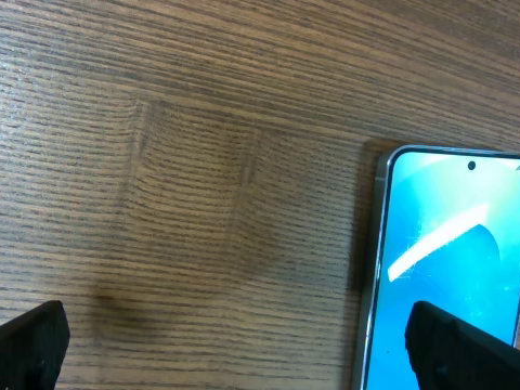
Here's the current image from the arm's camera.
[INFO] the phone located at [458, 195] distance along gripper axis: 48 millimeters
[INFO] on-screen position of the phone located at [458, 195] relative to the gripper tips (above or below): above
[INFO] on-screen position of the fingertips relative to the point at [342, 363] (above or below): above
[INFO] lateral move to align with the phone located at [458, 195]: 83 millimeters to the right
